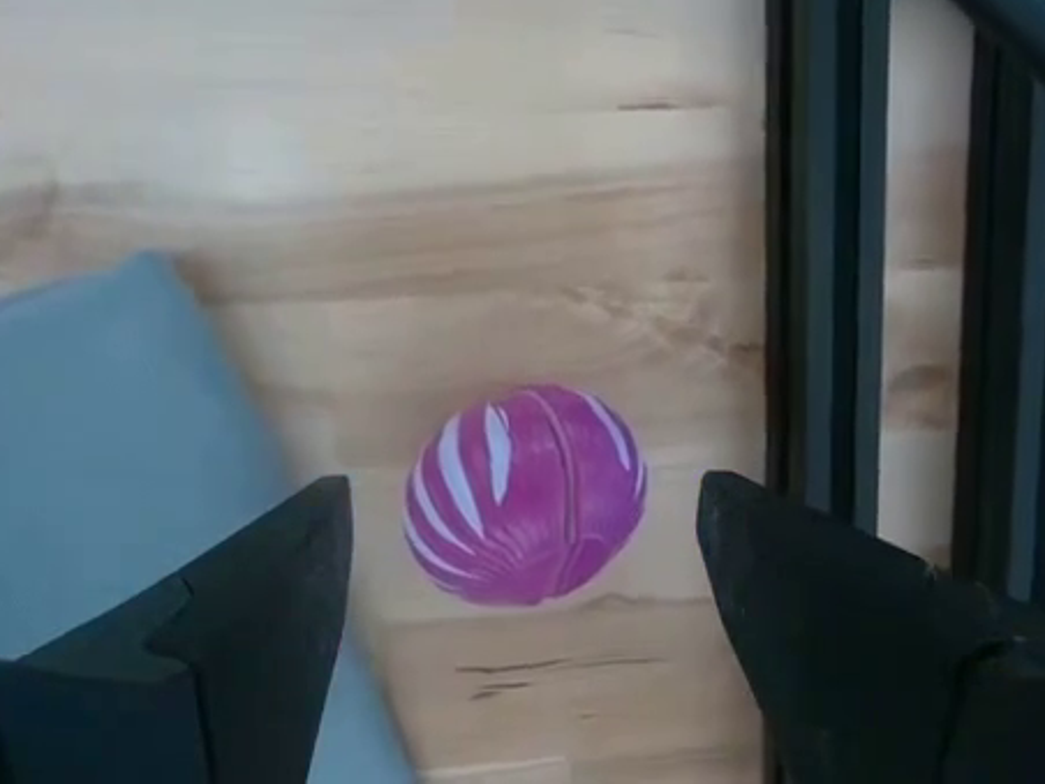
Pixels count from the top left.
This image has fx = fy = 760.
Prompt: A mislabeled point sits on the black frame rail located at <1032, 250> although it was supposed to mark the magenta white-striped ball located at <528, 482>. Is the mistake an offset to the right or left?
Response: right

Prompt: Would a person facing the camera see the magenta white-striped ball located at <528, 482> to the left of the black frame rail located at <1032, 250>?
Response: no

